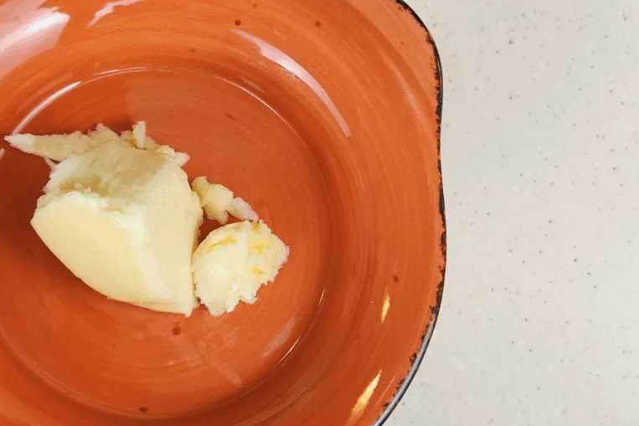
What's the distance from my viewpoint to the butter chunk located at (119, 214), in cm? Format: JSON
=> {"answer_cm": 24.8}
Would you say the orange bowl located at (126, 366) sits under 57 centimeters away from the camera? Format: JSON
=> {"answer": true}
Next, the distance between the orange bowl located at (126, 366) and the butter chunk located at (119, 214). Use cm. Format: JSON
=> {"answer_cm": 5.1}
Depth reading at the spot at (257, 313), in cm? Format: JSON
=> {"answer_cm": 28.3}
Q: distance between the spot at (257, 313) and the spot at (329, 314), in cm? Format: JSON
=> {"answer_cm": 1.7}
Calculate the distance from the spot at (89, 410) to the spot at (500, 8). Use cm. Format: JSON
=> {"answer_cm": 14.6}
